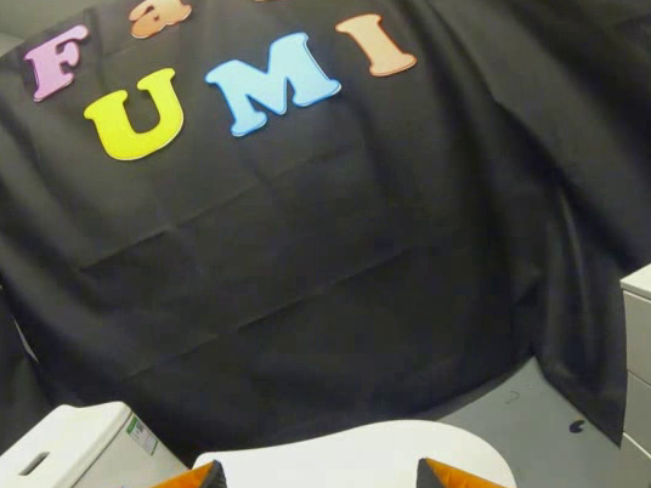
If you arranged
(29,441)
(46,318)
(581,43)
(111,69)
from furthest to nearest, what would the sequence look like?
(111,69) → (46,318) → (581,43) → (29,441)

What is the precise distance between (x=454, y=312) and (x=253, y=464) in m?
0.87

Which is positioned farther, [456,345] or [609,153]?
[456,345]

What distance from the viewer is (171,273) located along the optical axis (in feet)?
3.56

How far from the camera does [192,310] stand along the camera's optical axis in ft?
3.58

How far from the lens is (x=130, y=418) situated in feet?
1.64

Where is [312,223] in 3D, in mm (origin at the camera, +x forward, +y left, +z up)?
(1146, 37, 67)

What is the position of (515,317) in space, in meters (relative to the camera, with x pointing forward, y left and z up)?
(1.206, -0.638, -0.263)

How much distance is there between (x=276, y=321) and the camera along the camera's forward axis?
3.688 ft

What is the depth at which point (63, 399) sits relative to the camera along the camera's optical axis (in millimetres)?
950

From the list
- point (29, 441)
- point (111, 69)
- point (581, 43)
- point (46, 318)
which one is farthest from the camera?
point (111, 69)

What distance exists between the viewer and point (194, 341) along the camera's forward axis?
1087mm

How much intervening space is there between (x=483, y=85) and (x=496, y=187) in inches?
14.66

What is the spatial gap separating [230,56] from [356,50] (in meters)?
0.40

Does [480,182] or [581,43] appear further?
[480,182]

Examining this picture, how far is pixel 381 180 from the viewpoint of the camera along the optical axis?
1.17 metres

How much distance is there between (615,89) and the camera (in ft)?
2.24

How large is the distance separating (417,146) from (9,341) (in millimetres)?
1400

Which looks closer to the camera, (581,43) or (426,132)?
(581,43)

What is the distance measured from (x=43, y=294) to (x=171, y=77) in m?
0.87

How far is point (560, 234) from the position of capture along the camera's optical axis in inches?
40.14

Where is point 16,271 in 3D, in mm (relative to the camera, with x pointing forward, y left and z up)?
(947, 940, -50)

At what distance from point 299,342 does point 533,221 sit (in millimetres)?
832
